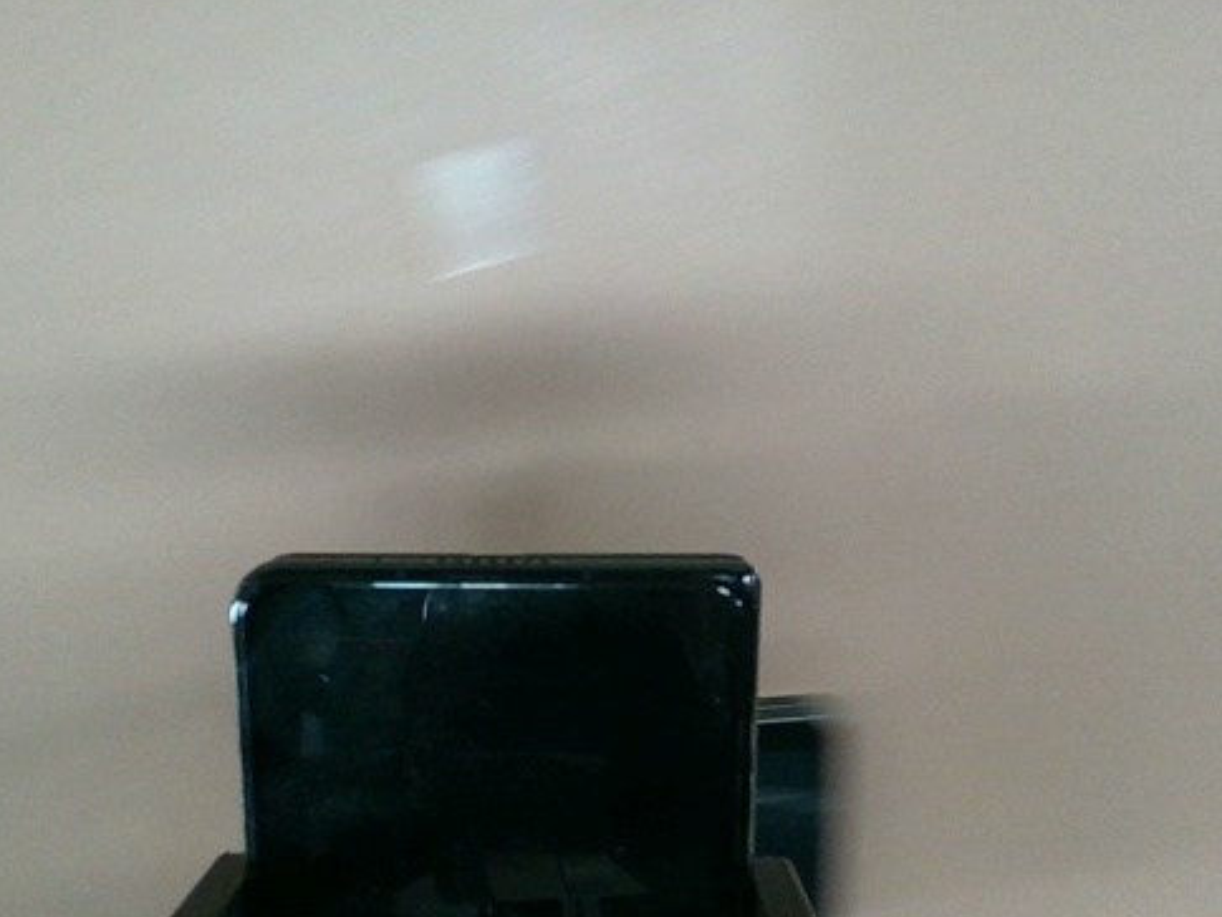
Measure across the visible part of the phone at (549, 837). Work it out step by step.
Real size ≈ 7.1 cm
Edges: (248, 837), (751, 837)
Size in the image = 751 − 248 = 503 px
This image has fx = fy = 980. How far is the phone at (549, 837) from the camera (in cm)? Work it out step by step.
Distance from the camera = focal length × real size / size in the image = 980 × 7.1 / 503 = 13.8 cm
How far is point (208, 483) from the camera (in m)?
0.275
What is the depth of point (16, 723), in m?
0.292
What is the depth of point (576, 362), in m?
0.273
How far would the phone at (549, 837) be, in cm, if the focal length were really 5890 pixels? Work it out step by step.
Distance from the camera = focal length × real size / size in the image = 5890 × 7.1 / 503 = 83.1 cm
